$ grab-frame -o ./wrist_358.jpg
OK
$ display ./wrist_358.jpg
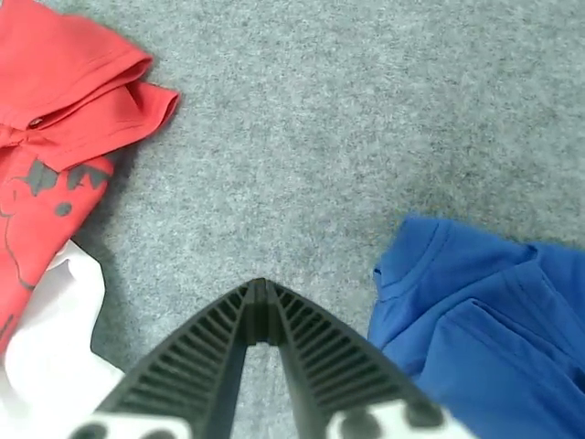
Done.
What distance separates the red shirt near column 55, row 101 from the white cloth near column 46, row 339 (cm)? 14.9 cm
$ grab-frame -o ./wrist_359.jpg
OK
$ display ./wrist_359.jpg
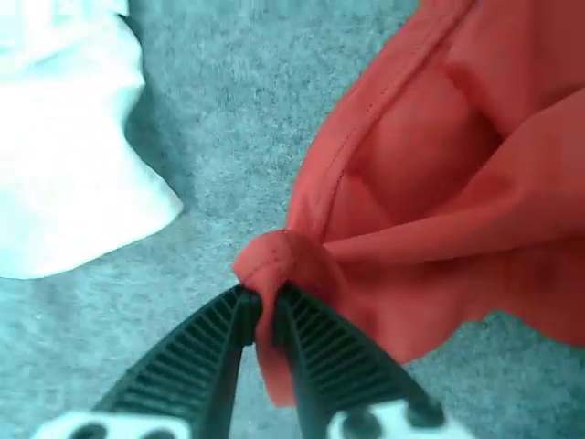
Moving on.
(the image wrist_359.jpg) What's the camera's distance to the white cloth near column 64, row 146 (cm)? 18.4 cm
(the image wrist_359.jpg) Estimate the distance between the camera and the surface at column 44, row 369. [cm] 22.3 cm
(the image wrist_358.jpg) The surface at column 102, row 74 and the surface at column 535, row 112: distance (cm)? 29.2 cm
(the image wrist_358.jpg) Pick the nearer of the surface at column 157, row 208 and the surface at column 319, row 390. The surface at column 319, row 390
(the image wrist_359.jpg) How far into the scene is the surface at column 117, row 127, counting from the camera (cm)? 18.2 cm
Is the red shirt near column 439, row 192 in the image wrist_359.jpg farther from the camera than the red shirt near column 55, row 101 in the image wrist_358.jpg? No
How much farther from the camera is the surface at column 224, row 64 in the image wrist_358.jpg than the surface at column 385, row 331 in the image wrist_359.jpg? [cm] 15.4 cm
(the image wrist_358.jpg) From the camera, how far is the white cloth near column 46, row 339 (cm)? 25.3 cm
